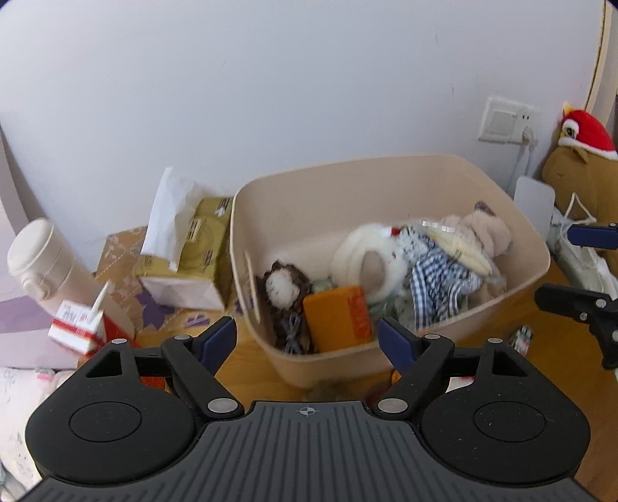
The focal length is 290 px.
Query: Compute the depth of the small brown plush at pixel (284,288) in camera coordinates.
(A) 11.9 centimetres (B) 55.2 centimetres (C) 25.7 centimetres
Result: (C) 25.7 centimetres
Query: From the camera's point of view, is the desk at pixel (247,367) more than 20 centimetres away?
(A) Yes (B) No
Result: (A) Yes
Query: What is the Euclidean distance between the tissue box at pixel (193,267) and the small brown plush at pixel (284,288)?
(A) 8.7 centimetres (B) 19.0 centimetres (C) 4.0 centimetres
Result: (A) 8.7 centimetres
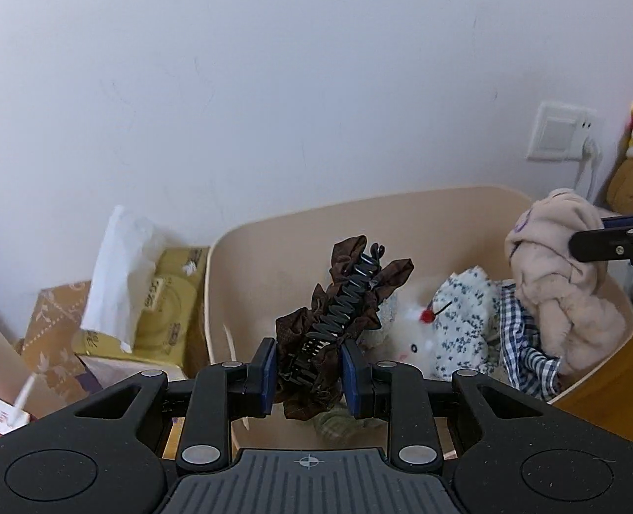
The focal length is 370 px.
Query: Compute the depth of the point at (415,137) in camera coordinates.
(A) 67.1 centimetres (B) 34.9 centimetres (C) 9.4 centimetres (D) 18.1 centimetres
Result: (B) 34.9 centimetres
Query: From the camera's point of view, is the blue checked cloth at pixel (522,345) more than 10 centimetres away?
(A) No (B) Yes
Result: (B) Yes
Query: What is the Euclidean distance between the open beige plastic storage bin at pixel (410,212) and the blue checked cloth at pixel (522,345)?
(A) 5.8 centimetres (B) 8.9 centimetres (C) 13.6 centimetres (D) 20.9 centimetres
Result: (C) 13.6 centimetres
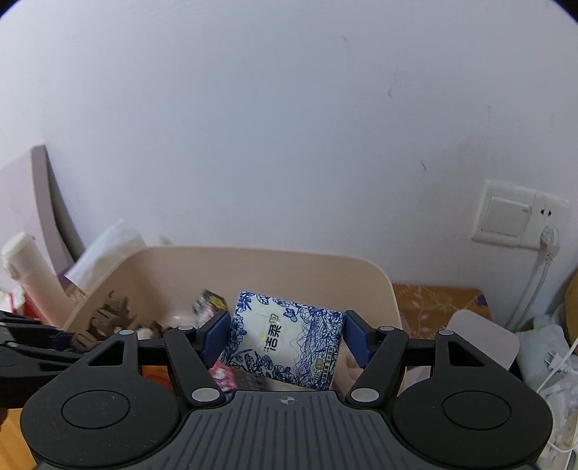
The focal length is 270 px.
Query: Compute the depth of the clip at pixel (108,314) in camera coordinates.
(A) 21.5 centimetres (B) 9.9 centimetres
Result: (A) 21.5 centimetres
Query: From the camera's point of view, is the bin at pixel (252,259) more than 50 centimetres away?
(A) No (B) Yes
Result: (A) No
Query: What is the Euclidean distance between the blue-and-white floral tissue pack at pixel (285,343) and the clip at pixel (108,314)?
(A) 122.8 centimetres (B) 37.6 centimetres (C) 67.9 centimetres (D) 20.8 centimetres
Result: (D) 20.8 centimetres
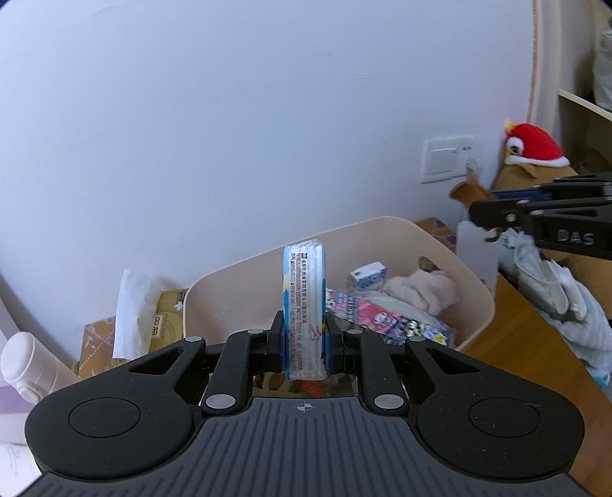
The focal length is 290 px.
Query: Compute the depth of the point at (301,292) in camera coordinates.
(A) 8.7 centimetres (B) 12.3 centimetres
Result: (B) 12.3 centimetres
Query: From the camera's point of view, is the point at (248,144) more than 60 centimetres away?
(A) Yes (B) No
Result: (B) No
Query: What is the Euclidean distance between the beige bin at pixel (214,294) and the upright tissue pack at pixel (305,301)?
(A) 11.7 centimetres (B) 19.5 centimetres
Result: (B) 19.5 centimetres
